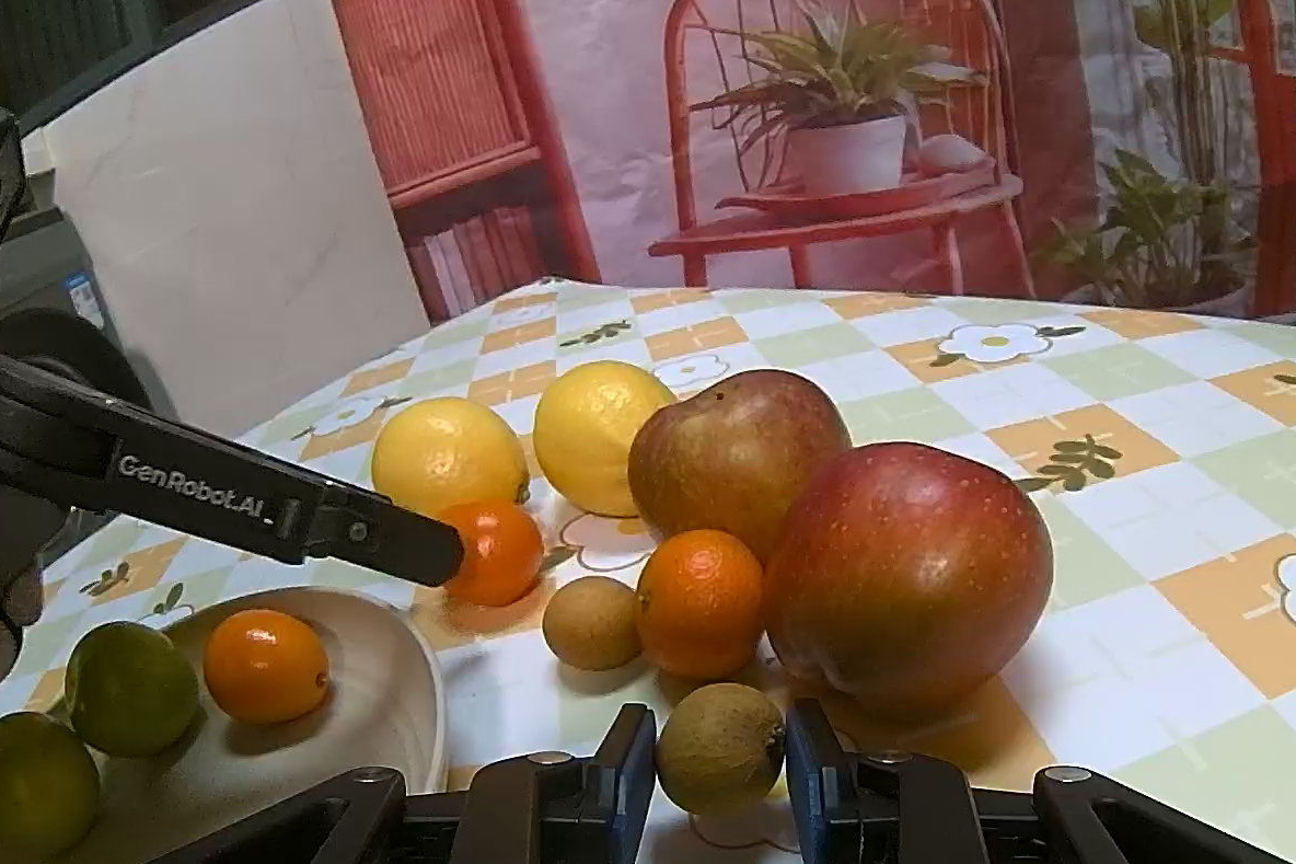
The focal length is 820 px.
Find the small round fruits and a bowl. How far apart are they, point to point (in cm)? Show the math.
Small round fruits: at (721, 748), depth ~ 14.0 cm
Bowl: at (396, 671), depth ~ 21.7 cm
Offset across the image ~ 9.2 cm
Depth offset = 21.7 - 14.0 = 7.7 cm
Total distance = sqrt(offset across the image**2 + depth offset**2) = sqrt(9.2**2 + 7.7**2) = 12.0 cm
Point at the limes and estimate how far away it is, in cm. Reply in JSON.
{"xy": [131, 689], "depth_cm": 20.1}
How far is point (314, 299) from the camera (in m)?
1.146
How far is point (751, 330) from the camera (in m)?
0.458
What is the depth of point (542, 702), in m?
0.220
